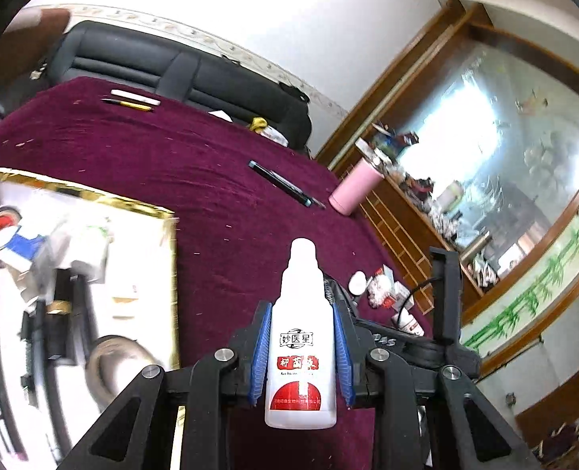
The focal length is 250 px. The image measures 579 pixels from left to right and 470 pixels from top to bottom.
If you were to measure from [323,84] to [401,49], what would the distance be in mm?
773

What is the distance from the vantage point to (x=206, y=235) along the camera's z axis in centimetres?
28.1

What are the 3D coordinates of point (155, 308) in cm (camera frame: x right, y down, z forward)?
(-10.5, 5.6, 16.5)

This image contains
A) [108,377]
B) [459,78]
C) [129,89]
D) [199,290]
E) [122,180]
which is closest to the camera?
[108,377]

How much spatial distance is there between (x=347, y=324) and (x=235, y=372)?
4.5 centimetres

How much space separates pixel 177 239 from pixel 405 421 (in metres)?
0.260

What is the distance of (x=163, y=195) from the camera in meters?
0.283

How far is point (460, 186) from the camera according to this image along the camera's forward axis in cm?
102.0

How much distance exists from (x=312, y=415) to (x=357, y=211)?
64.5 cm

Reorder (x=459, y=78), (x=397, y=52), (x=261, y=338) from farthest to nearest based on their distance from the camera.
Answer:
1. (x=397, y=52)
2. (x=459, y=78)
3. (x=261, y=338)

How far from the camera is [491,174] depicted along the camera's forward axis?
2.861 ft

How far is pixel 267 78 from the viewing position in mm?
1361

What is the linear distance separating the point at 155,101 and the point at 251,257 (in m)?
0.469

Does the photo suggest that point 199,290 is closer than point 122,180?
Yes

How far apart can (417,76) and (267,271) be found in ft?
5.247

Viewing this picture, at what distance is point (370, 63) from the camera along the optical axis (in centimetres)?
148.1

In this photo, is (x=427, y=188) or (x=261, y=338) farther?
(x=427, y=188)

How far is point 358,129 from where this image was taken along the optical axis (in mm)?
1588

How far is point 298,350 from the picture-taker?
8.2 centimetres

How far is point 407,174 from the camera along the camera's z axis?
1221 mm

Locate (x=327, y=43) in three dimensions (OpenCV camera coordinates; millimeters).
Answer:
(247, -1347, 1316)

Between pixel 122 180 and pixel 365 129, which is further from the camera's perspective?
pixel 365 129

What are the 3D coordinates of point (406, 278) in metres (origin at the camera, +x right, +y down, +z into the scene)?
(0.526, 0.192, 1.005)
